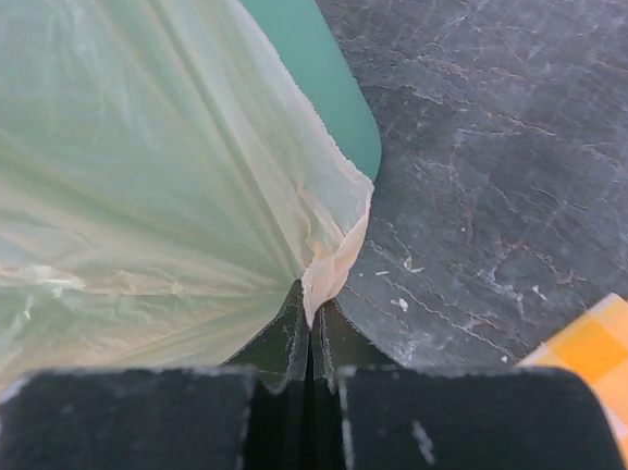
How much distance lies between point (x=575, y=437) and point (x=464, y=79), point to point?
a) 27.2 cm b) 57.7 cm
a) 27.2 cm
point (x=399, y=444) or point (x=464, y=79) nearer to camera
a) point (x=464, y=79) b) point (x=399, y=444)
b) point (x=399, y=444)
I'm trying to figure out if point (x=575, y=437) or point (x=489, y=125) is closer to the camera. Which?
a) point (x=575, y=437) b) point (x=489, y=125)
a) point (x=575, y=437)
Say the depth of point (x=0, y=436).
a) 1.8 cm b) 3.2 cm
b) 3.2 cm
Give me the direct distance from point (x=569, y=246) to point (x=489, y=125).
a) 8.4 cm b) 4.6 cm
a) 8.4 cm
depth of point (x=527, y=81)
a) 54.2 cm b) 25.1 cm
b) 25.1 cm
